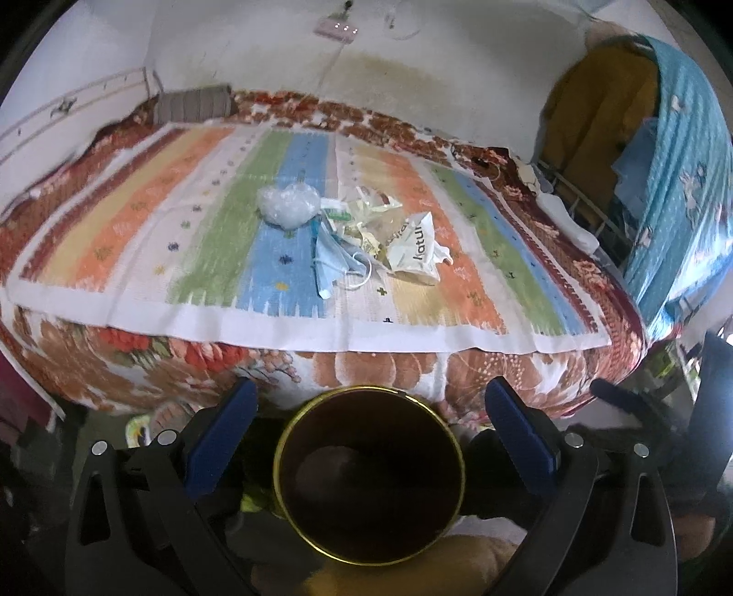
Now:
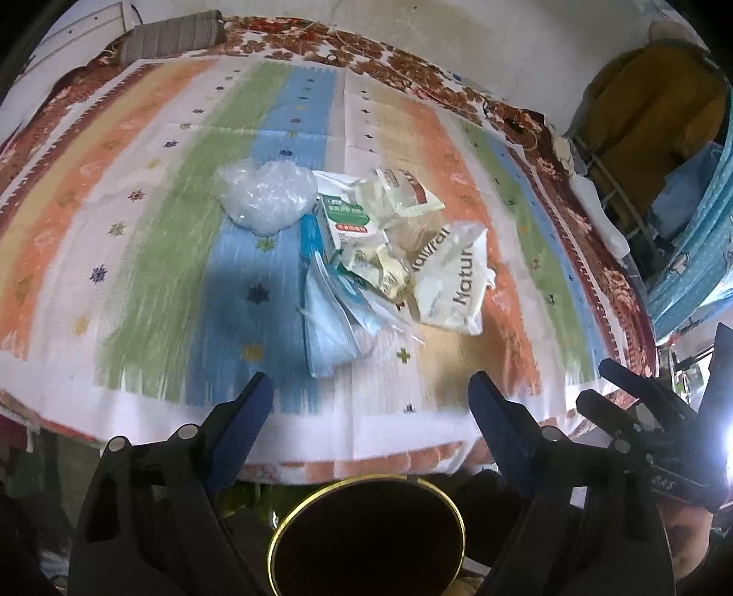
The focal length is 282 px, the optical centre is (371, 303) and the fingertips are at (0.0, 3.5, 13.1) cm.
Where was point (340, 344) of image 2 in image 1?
[337, 271]
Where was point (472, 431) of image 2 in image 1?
[442, 346]
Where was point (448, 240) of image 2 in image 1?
[408, 227]
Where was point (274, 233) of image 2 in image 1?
[294, 228]
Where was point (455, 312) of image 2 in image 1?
[414, 263]
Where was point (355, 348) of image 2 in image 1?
[348, 283]
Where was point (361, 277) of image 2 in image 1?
[350, 243]
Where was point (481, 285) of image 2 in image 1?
[430, 246]
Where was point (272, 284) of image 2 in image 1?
[294, 254]
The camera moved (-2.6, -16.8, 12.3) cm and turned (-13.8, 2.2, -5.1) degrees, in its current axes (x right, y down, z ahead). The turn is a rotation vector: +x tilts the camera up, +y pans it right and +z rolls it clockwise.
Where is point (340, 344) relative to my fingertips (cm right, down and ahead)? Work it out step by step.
In image 1: (337, 271)
Lens distortion: small
Corrected for the turn = (337, 271) rotated by (13.8, -2.2, 5.1) degrees = (330, 195)
Shift in y = 195 - 344 = -149 px
Pixels from centre = 195 - 303 = -108 px
Depth = (focal length * move down - pixels from centre * move ahead) / shift = (282 * (-16.8) - (-108) * 12.3) / (-149) = (-4737.6 - (-1328.4)) / (-149) = -3409.2 / (-149) = 22.9 cm
Right of the camera = (x - centre x) * depth / focal length = (340 - 371) * 22.9 / 282 = -2.5 cm
Down from the camera = (y - centre y) * depth / focal length = (344 - 303) * 22.9 / 282 = 3.3 cm
From the fingertips = (right, down, depth) - fingertips = (-2.5, 3.3, 22.9) - (0.0, 3.5, 13.1) = (-2.5, -0.2, 9.8) cm
Between the fingers? no
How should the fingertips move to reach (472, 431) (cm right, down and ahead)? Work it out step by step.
In image 1: (442, 346)
Lens distortion: too large to triangulate
Depth ≈ 27.6 cm
Right of the camera ≈ 11.2 cm
Down from the camera ≈ 14.2 cm
From the fingertips = (right, down, depth) - fingertips = (11.2, 14.2, 27.6) - (0.0, 3.5, 13.1) = (11.2, 10.7, 14.5) cm
Between the fingers? no
